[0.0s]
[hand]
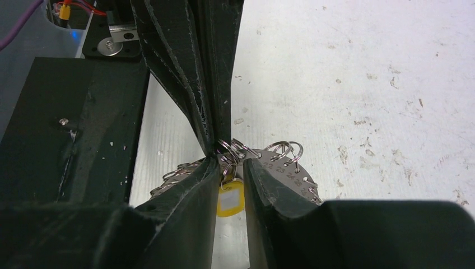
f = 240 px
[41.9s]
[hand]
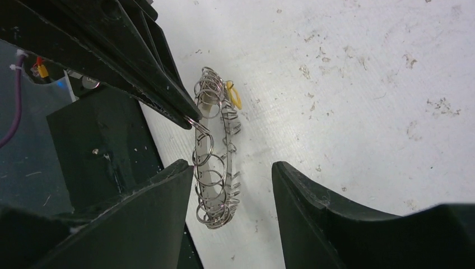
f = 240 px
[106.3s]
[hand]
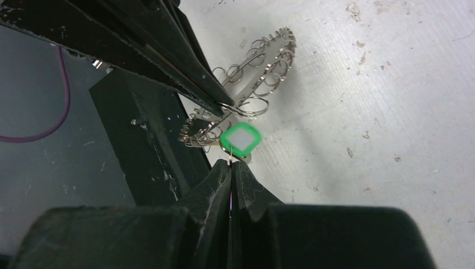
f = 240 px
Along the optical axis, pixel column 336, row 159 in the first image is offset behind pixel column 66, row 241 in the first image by 239 millimetres.
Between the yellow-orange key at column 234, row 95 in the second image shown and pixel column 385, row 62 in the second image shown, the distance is 203 millimetres.
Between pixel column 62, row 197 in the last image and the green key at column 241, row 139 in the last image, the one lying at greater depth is pixel column 62, row 197 in the last image.
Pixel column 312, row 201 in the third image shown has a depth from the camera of 273 millimetres.
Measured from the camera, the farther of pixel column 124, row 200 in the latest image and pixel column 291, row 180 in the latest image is pixel column 124, row 200 in the latest image.
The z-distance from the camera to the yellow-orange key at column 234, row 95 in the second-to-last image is 332 millimetres.
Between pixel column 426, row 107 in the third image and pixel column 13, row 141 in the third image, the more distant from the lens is pixel column 13, row 141 in the third image.
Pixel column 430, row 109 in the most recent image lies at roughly 232 millimetres from the camera.
